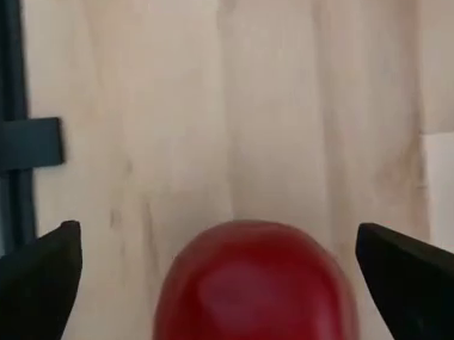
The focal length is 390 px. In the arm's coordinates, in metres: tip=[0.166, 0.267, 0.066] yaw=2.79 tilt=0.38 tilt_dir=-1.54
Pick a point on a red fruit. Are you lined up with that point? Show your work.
Red fruit: at (255, 301)
Where the gripper would land: (235, 207)
Gap right in the image ≈ 0.008 m
Gap up in the image ≈ -0.025 m
Image right, in the arm's axes = (cos(yaw), sin(yaw)) = (cos(2.79), sin(2.79)) = (-0.939, 0.344)
Image up, in the arm's axes = (-sin(yaw), cos(yaw)) = (-0.344, -0.939)
Move = gap right × image right + gap up × image up = 0.008 × (-0.939, 0.344) + (-0.025) × (-0.344, -0.939) = (0.001, 0.026) m
New position = tip + move = (0.166, 0.267) + (0.001, 0.026) = (0.167, 0.293) m
Length of the move = √(0.001² + 0.026²) = 0.026 m
Lined up (within 0.02 m)? 0.026 ≥ 0.02, so no
